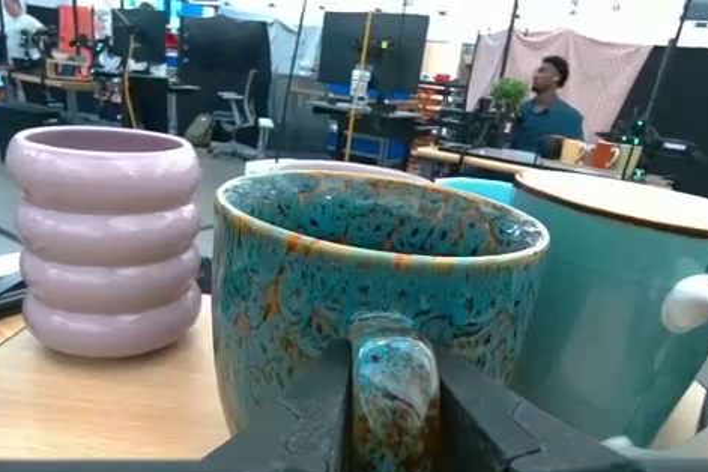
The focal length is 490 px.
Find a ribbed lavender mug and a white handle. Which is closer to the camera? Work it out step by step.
Ribbed lavender mug: pixel (107, 179), depth ≈ 21.6 cm
White handle: pixel (698, 298), depth ≈ 15.9 cm
Comparison: 15.9 < 21.6
Closer: white handle
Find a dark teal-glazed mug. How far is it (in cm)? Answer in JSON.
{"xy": [373, 260], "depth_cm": 10.2}
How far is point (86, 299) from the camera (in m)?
0.232
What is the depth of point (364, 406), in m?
0.079
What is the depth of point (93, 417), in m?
0.213
